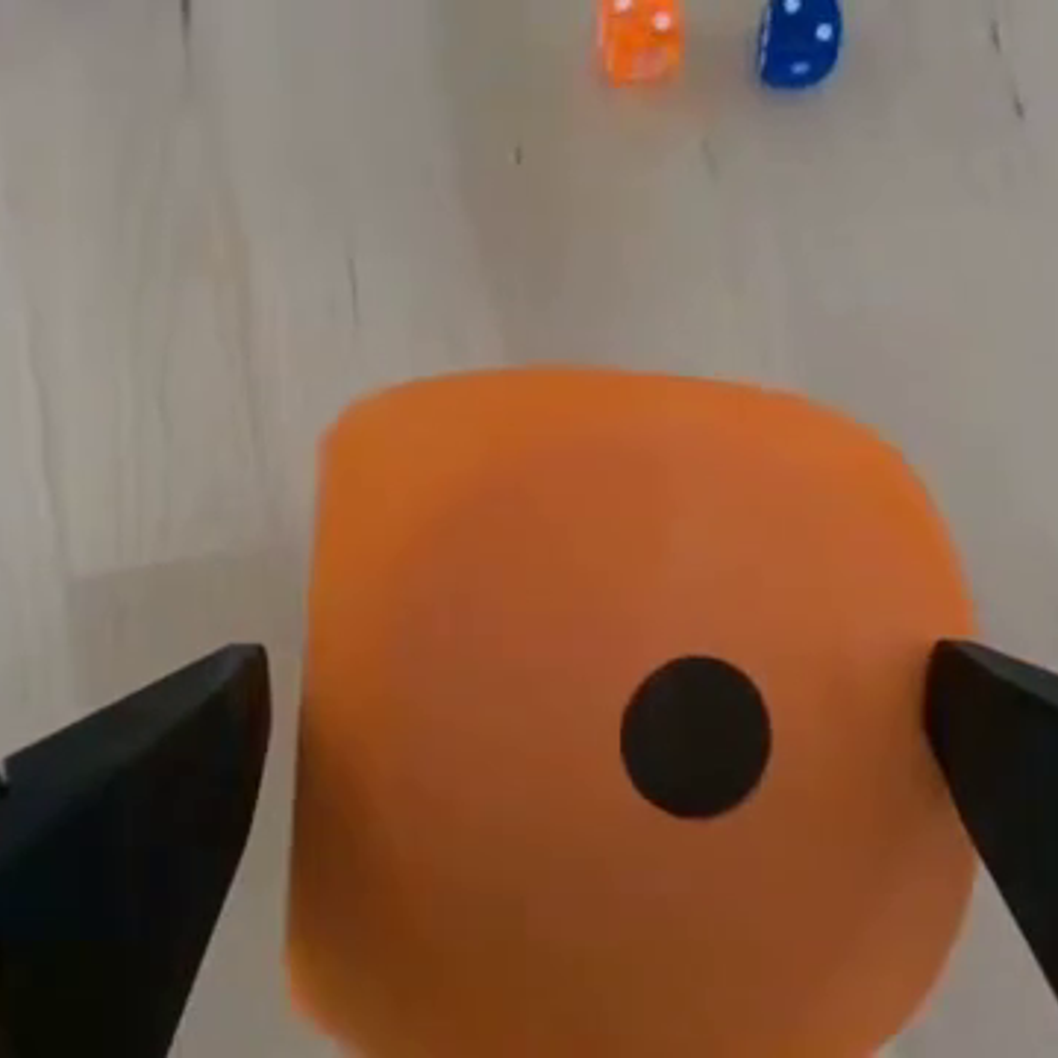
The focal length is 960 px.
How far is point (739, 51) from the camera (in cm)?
18.6
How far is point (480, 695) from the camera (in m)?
0.100
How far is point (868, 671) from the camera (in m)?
0.107
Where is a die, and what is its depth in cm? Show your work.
Location: (797, 72)
Edges: (759, 45), (841, 45)
Size in pixels = 841 − 759 = 82 px
Real size ≈ 1.5 cm
Distance = focal length × real size / size in pixels = 960 × 1.5 / 82 = 17.6 cm
